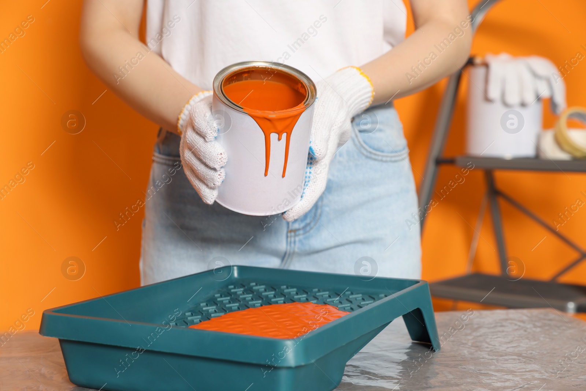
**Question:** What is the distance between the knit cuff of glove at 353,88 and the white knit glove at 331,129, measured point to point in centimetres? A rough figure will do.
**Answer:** 7 centimeters.

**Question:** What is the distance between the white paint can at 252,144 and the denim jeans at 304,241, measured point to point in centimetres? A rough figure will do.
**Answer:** 26 centimeters.

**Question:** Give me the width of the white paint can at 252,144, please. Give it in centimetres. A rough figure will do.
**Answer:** 8 centimeters.

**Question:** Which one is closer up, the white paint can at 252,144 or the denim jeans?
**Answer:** The white paint can.

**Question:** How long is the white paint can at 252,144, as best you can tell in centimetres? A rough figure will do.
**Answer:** 15 centimeters.

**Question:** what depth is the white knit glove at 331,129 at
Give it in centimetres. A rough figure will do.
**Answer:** 91 centimeters.

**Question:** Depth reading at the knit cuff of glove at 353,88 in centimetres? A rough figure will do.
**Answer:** 95 centimeters.

